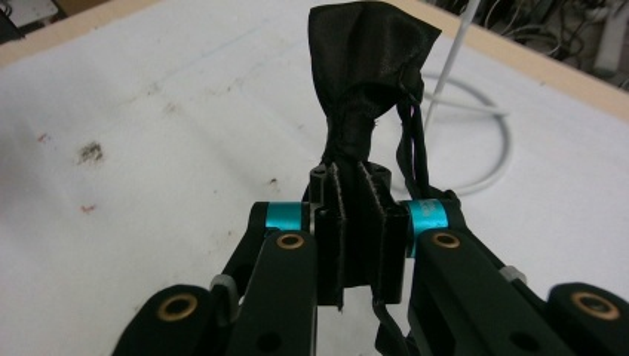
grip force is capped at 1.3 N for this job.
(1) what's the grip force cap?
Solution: 1.3 N
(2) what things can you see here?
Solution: a gripper, a black fabric item with a strap, a white tabletop with some dirt specks, a pale looped cable and some wires in the background.
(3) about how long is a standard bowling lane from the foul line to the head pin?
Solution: it's about 60 feet, or roughly 18.3 metres.
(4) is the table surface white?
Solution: yes, it's white
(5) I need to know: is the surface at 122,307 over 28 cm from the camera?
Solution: No
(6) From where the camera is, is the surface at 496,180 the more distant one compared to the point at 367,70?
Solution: Yes
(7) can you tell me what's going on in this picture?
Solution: a black gripper with teal parts is holding a piece of black fabric that looks like a bow tie over a white, slightly dirty table.
